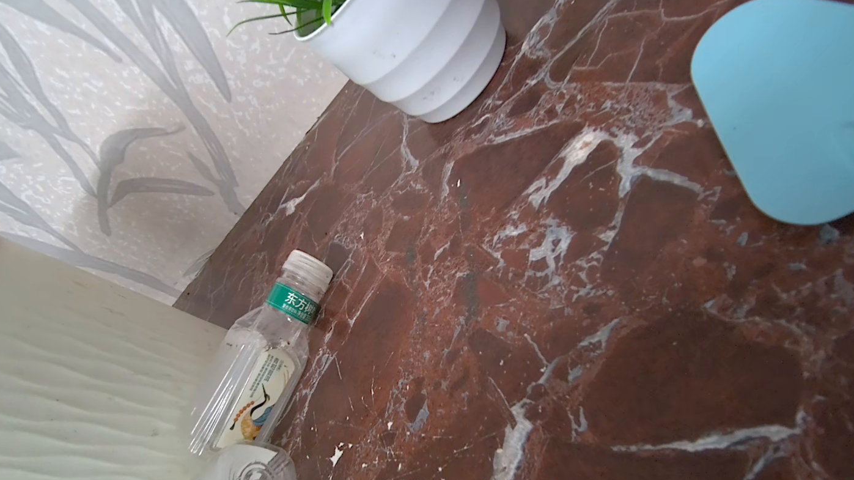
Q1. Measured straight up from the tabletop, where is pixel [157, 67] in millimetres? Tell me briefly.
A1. It's 163mm up.

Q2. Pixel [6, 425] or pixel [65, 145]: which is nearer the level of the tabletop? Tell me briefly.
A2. Pixel [6, 425] is lower.

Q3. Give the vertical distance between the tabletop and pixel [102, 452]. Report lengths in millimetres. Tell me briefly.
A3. It's 104mm up.

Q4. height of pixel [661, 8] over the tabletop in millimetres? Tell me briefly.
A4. It's 0mm up.

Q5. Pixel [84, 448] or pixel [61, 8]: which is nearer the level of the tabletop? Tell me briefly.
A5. It's pixel [84, 448].

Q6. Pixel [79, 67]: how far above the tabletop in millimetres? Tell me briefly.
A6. Its height is 223mm.

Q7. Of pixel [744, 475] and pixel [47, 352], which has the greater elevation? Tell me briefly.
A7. It's pixel [47, 352].

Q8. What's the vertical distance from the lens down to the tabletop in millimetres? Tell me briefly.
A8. The camera is at 188mm.

